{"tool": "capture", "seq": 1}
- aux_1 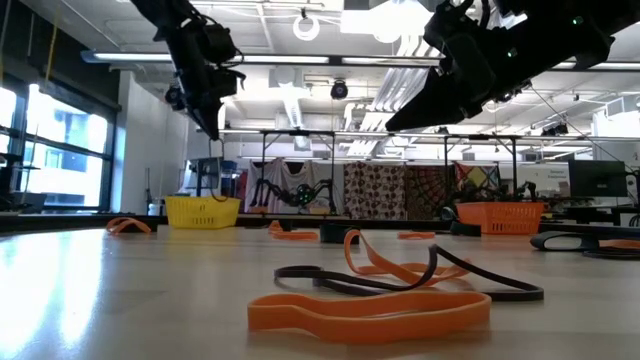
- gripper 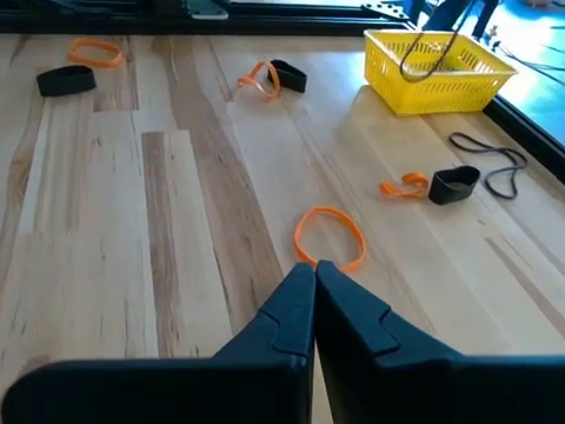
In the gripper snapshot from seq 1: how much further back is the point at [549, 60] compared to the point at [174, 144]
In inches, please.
103.7

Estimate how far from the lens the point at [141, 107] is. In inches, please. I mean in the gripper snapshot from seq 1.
15.3

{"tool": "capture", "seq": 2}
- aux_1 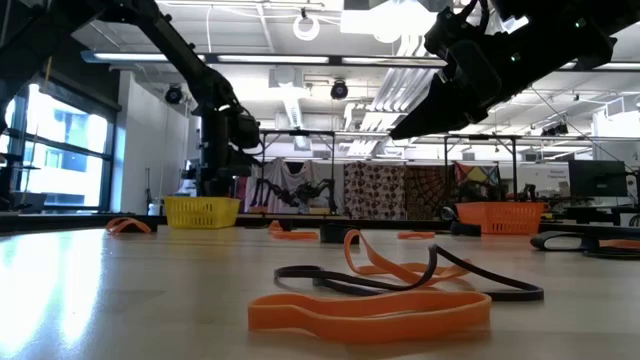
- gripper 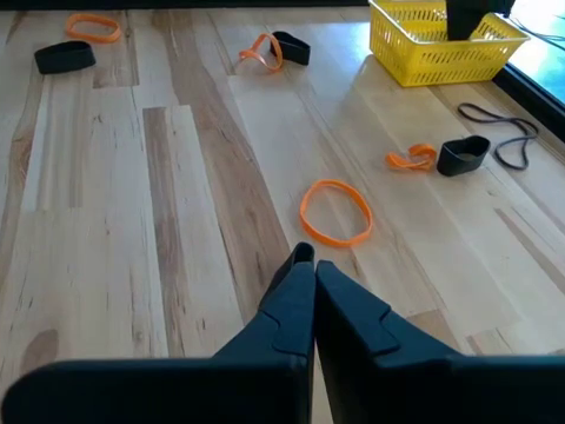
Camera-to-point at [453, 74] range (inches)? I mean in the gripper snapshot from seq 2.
16.9

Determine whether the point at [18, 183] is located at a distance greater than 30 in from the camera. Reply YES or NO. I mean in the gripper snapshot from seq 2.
NO

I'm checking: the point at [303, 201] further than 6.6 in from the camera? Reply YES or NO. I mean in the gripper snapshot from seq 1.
YES

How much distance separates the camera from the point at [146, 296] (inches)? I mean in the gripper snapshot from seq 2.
9.1

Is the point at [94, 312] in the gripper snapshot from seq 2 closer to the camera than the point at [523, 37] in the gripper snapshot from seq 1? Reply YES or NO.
YES

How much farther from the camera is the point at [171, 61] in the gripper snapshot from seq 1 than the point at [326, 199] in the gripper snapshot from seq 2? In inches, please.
6.4

